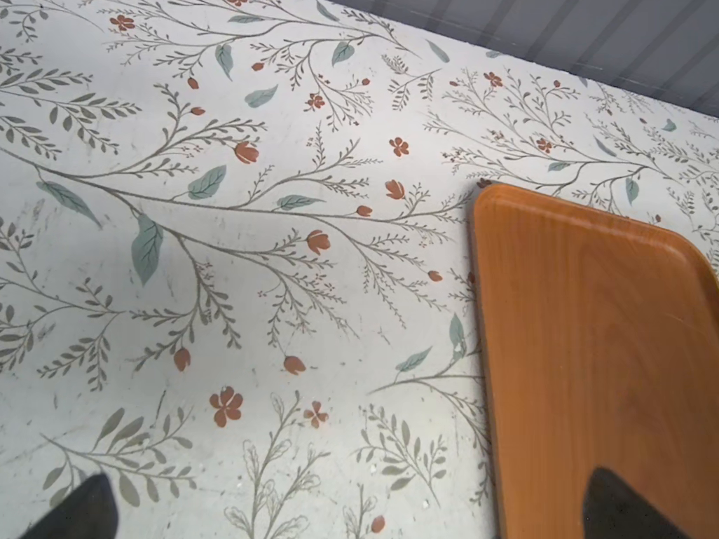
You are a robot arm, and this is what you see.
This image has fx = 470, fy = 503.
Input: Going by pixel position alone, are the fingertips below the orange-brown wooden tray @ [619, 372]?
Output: yes
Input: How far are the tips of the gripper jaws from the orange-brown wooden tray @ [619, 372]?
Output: 28.4 cm
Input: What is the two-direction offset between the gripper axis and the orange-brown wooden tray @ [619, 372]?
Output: 18.1 cm to the right / 13.3 cm down
